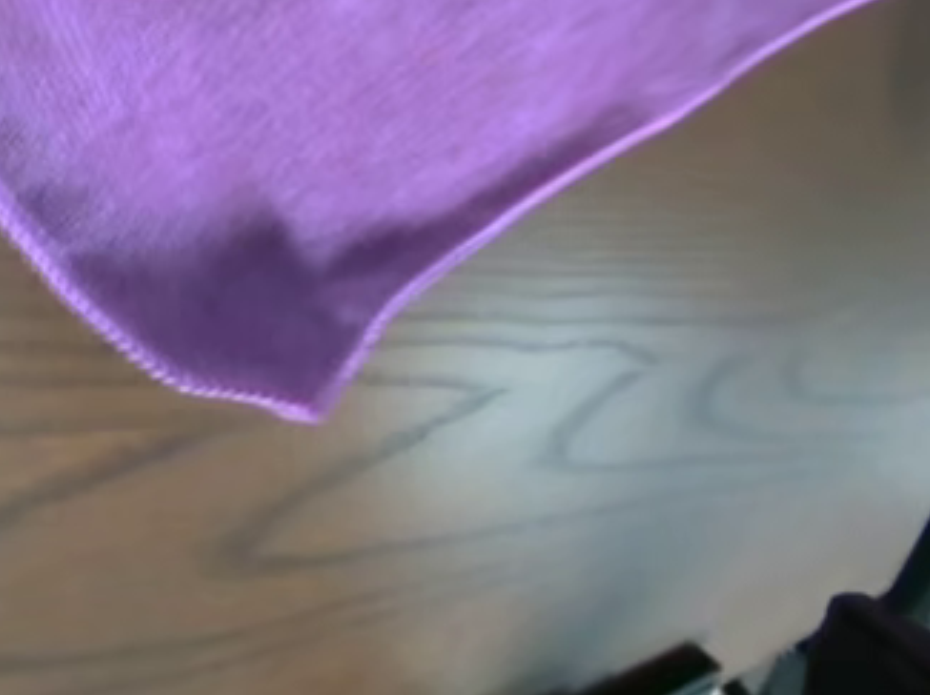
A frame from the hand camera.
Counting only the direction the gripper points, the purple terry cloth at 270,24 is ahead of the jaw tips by 5.5 in.
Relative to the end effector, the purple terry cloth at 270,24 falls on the left.
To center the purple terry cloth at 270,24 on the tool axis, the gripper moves 0.9 in left and 1.5 in up.
